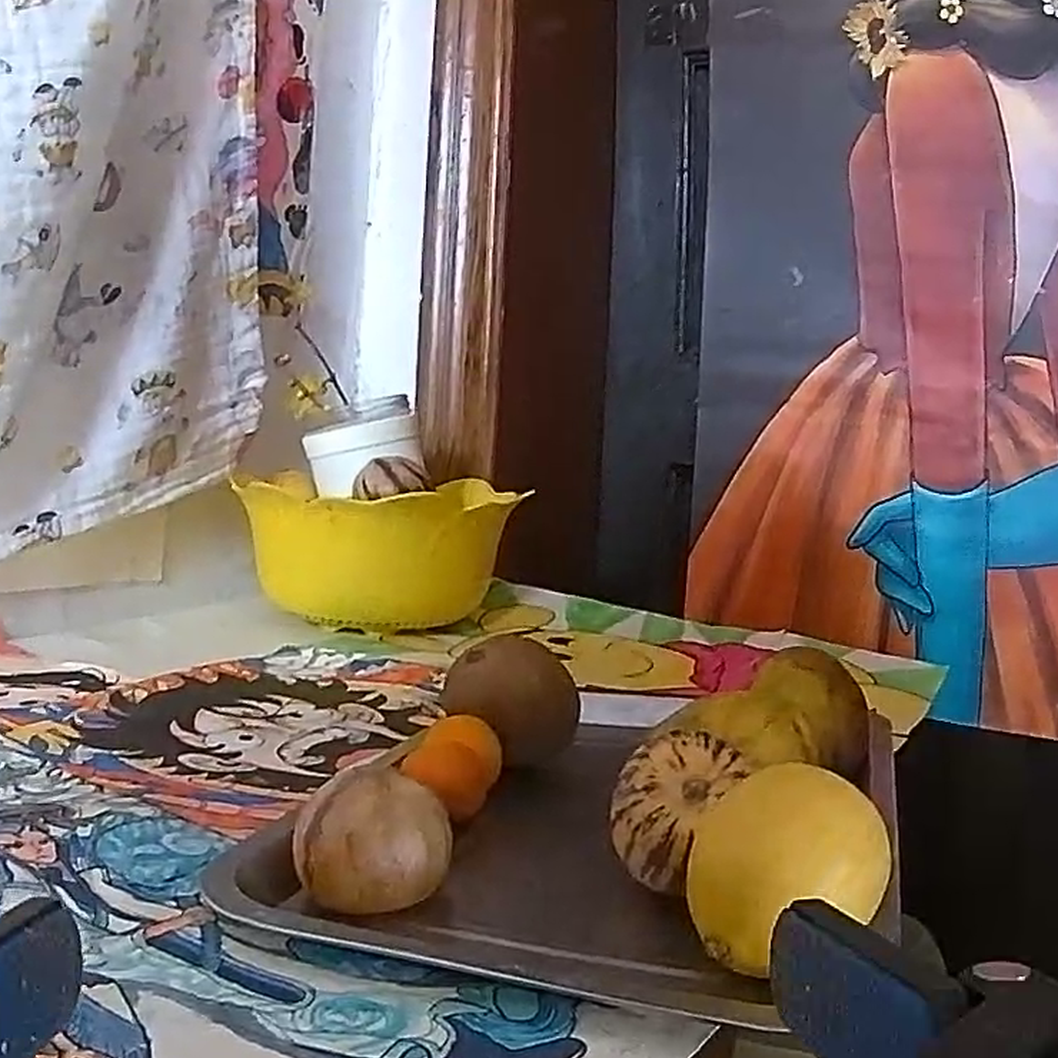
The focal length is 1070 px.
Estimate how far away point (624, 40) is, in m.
0.957
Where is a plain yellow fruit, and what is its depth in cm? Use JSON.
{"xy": [789, 837], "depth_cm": 26.8}
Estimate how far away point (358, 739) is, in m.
0.507
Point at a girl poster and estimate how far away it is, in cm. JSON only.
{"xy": [1004, 333], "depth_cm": 82.9}
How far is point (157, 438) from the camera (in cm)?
71.4
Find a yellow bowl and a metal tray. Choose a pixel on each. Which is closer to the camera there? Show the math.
Yellow bowl: at (385, 565), depth ≈ 70.4 cm
Metal tray: at (536, 901), depth ≈ 33.4 cm
Compare the depths: 33.4 < 70.4
Answer: metal tray
